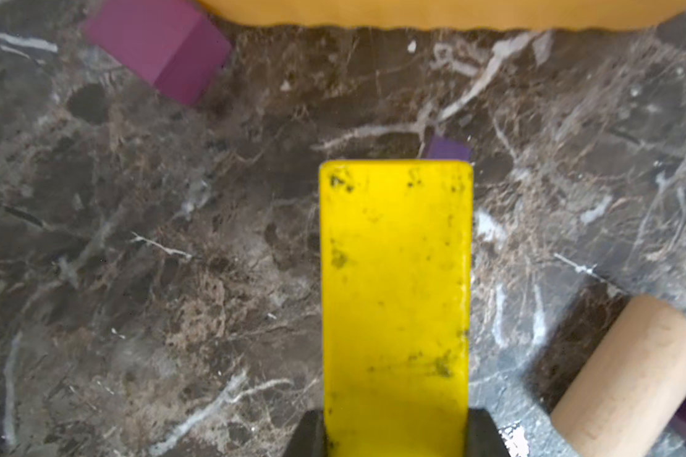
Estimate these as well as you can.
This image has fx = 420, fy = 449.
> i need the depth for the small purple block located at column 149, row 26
14.1 cm
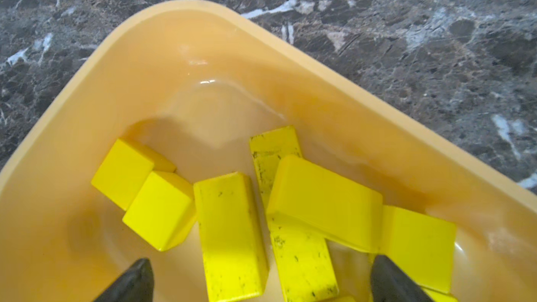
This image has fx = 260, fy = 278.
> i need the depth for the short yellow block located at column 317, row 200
13.5 cm
